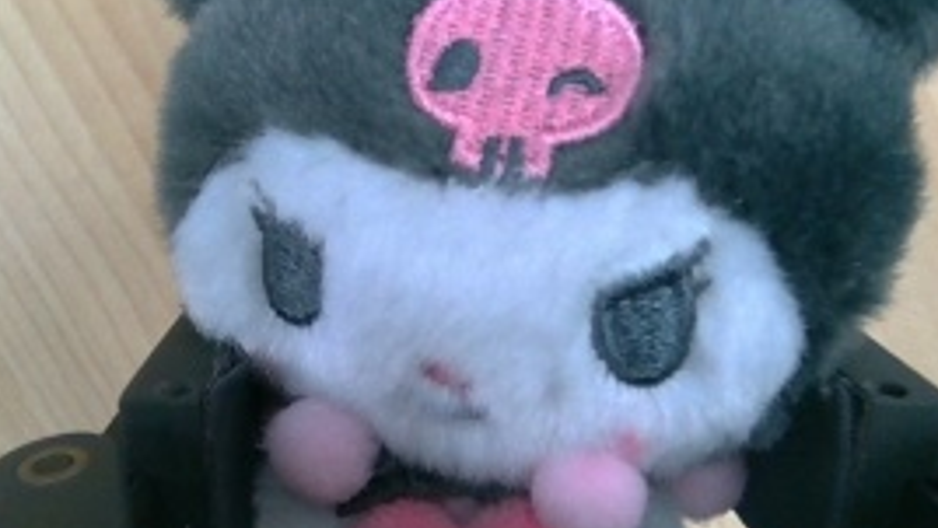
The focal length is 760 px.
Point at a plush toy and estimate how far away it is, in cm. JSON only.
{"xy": [544, 162], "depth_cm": 6.5}
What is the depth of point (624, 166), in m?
0.065
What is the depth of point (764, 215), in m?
0.066
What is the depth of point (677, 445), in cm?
7.3
